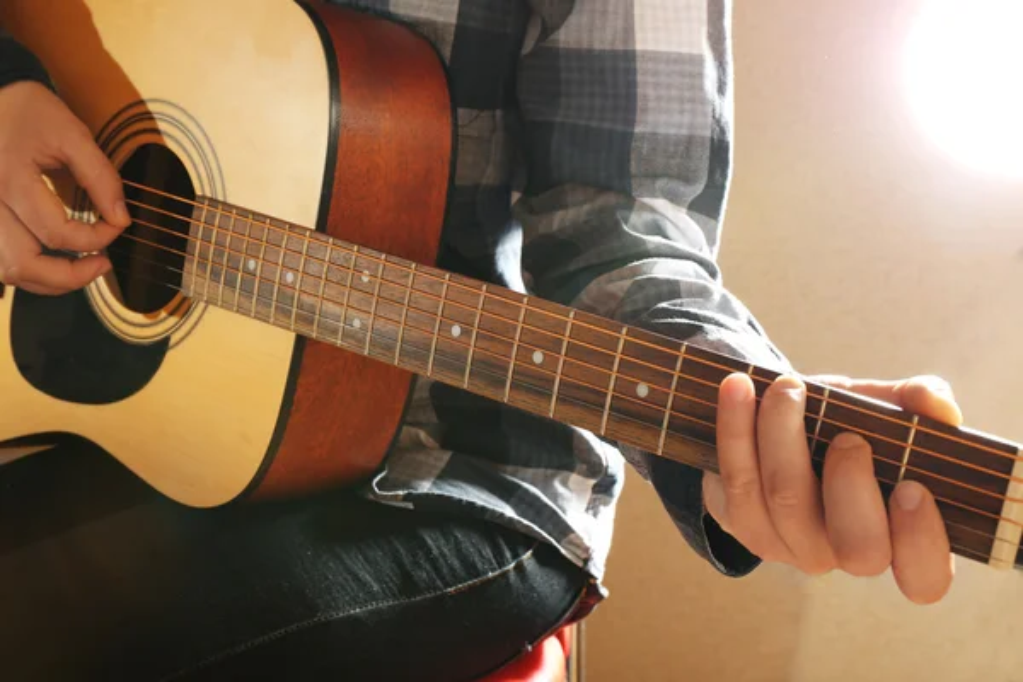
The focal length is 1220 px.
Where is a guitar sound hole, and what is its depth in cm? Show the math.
Position in the image: (152, 229)
Edges: (145, 312), (161, 145)
Apparent span = sqrt((161 - 145)^2 + (312 - 145)^2) = 168 px
Real span: about 10.1 cm
Distance = focal length * real span / apparent span = 1220 * 10.1 / 168 = 73.3 cm
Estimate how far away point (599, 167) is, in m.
0.71
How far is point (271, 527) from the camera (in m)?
0.69
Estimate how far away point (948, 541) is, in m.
0.49
